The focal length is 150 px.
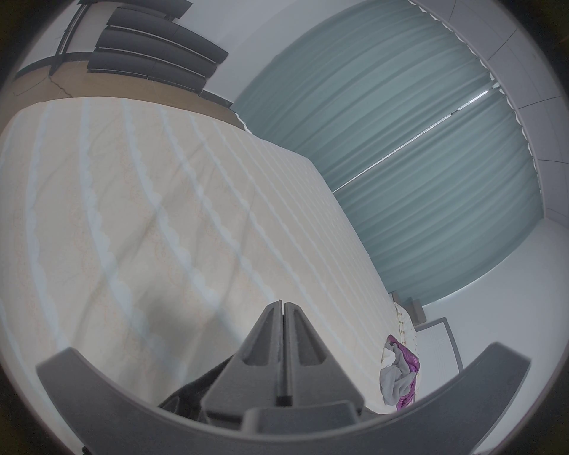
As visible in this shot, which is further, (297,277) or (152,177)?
(297,277)

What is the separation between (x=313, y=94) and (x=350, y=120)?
464 millimetres

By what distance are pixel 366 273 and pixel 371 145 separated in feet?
3.530

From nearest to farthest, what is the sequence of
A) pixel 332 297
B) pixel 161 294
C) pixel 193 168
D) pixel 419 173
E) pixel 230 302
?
pixel 161 294 → pixel 230 302 → pixel 193 168 → pixel 332 297 → pixel 419 173

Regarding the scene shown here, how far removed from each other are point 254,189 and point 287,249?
15.3cm

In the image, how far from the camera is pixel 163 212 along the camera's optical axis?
161 mm

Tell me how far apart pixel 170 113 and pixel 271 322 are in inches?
15.98

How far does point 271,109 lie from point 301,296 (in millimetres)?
1845

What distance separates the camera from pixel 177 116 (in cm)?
24.3

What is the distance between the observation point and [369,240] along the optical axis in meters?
1.360

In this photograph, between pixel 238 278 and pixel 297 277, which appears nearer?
pixel 238 278

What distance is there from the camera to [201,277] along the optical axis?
0.164 meters

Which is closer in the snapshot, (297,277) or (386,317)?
(297,277)

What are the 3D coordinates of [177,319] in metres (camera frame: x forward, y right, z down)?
(0.120, -0.106, 0.092)

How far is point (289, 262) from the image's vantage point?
30.8 centimetres

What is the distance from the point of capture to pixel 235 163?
0.338 meters

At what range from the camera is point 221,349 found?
135mm

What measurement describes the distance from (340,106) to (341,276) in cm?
146.0

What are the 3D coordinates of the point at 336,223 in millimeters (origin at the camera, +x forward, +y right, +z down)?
(768, 270, -24)

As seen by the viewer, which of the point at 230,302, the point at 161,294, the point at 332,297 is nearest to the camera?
the point at 161,294

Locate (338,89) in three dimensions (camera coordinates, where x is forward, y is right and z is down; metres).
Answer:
(1.081, 0.505, -1.288)

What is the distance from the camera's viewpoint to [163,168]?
7.30 inches

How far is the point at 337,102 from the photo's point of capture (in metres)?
1.123
